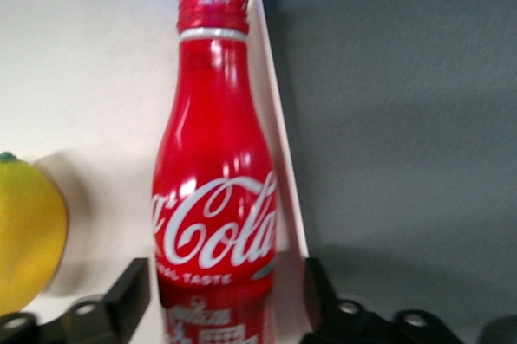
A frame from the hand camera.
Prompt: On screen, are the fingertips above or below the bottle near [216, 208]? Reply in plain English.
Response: The fingertips appear below the bottle near [216, 208] in the 2D image.

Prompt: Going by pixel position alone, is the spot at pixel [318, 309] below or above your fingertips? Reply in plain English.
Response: In the image, the spot at pixel [318, 309] is below the fingertips.

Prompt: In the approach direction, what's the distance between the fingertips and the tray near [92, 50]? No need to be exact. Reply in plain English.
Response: The forward distance from the fingertips along the gripper's pointing direction to the tray near [92, 50] is 3 cm.

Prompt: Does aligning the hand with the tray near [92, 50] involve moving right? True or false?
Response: false

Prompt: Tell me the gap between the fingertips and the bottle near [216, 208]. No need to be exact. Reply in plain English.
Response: The separation between the fingertips and the bottle near [216, 208] measures 5 cm.

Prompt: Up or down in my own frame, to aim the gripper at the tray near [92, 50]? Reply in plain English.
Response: To aim directly at the tray near [92, 50], the end effector must shift, in its own frame, up.

